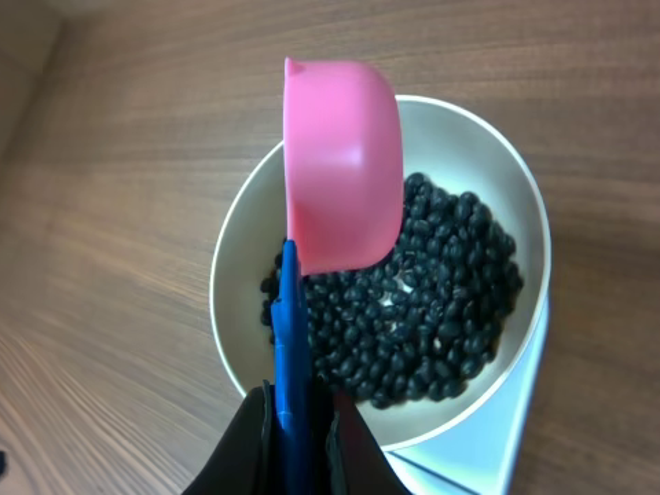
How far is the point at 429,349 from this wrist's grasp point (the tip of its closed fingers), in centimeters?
14.2

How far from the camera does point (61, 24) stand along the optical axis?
0.743 meters

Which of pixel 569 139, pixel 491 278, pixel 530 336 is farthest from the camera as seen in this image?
pixel 569 139

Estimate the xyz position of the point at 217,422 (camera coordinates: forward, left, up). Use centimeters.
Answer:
(34.0, 8.7, -13.6)

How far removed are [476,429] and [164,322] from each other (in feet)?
0.933

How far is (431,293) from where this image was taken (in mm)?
234

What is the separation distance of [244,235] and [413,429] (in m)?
0.139

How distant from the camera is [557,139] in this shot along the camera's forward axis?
27.7 centimetres

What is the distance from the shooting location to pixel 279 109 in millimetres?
406

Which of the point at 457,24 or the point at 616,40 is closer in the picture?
the point at 616,40

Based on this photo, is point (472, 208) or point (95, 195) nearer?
point (472, 208)

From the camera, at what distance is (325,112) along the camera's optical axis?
125mm

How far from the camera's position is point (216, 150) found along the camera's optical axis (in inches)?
17.11

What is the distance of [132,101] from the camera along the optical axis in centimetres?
54.6

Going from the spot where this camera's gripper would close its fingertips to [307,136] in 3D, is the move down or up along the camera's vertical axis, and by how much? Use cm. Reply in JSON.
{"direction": "up", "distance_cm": 6.5}

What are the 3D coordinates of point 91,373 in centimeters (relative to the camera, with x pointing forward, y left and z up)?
(43.4, 24.1, -12.7)

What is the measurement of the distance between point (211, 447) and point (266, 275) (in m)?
0.160

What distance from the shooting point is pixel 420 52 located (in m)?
0.346

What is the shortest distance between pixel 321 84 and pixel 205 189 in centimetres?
31.9

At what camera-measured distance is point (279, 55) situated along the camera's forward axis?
1.405 ft

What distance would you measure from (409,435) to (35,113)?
0.787 m

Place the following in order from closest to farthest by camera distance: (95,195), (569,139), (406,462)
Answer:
(406,462)
(569,139)
(95,195)

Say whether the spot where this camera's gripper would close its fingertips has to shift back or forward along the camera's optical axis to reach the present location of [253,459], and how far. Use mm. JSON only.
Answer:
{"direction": "back", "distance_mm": 31}

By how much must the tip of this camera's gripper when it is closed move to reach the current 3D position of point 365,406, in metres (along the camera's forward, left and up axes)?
(0.138, -0.024, -0.048)

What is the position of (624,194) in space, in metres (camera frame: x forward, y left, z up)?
(0.251, -0.160, 0.029)

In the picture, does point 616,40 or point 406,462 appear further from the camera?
point 616,40

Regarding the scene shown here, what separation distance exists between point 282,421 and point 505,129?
0.891 feet
